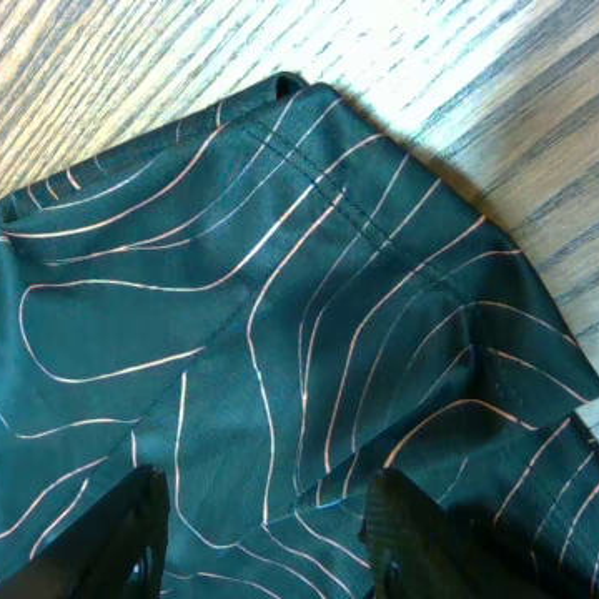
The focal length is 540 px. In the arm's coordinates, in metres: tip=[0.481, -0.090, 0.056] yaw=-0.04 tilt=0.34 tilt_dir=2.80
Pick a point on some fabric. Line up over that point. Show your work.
Fabric: at (242, 313)
Where the gripper would land: (332, 361)
Error right in the image ≈ -0.026 m
Error up in the image ≈ 0.010 m
Image right, in the arm's axes = (cos(yaw), sin(yaw)) = (cos(-0.04), sin(-0.04)) = (0.999, -0.040)
Image up, in the arm's axes = (-sin(yaw), cos(yaw)) = (0.040, 0.999)
Move = error right · image right + error up · image up = -0.026 · (0.999, -0.040) + 0.010 · (0.040, 0.999) = (-0.026, 0.011) m
New position = tip + move = (0.481, -0.090) + (-0.026, 0.011) = (0.455, -0.079) m
Length of the move = √((-0.026)² + 0.011²) = 0.028 m
Lined up before the move (within 0.02 m)? 0.028 ≥ 0.02, so no
